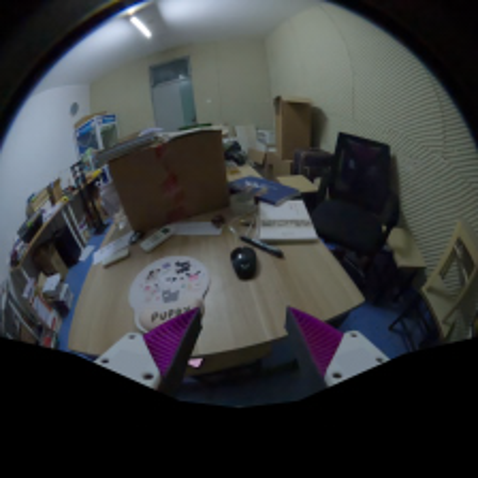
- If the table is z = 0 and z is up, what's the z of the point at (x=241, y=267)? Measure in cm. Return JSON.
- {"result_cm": 2.8}
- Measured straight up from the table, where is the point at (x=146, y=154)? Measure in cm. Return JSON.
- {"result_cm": 28.9}
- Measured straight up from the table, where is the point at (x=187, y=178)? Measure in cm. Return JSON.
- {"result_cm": 16.0}
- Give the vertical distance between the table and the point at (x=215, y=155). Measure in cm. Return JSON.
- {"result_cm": 21.7}
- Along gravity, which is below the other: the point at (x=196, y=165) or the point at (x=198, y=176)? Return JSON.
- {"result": "point at (x=198, y=176)"}
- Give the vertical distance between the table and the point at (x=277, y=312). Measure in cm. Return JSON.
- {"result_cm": 0.0}
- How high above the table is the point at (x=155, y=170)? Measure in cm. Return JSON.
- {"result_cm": 22.0}
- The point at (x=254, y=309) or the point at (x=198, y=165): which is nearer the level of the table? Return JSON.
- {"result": "point at (x=254, y=309)"}
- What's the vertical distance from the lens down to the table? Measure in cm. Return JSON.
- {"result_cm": 35.6}
